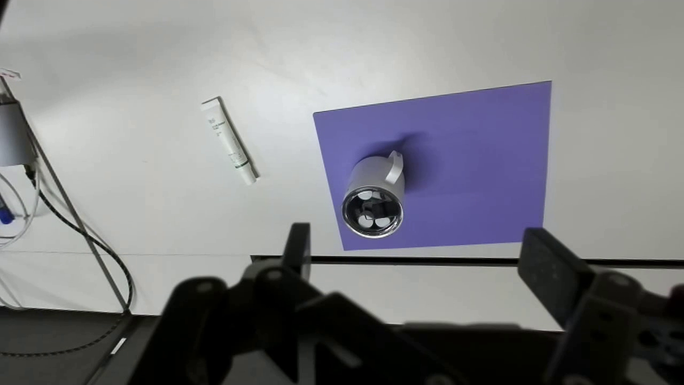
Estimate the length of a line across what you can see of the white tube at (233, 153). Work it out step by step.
Real size: about 14.3 cm
Endpoints: (209, 100), (248, 184)
Size in the image = sqrt((248 - 209)^2 + (184 - 100)^2) = 93 px
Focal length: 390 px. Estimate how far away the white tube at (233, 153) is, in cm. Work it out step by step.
Depth = focal length * real size / size in the image = 390 * 14.3 / 93 = 60.0 cm
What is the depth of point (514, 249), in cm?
65.4
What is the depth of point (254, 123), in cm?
60.3
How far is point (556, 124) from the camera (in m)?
0.538
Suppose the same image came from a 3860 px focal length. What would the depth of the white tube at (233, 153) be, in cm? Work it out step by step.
Depth = focal length * real size / size in the image = 3860 * 14.3 / 93 = 593.5 cm
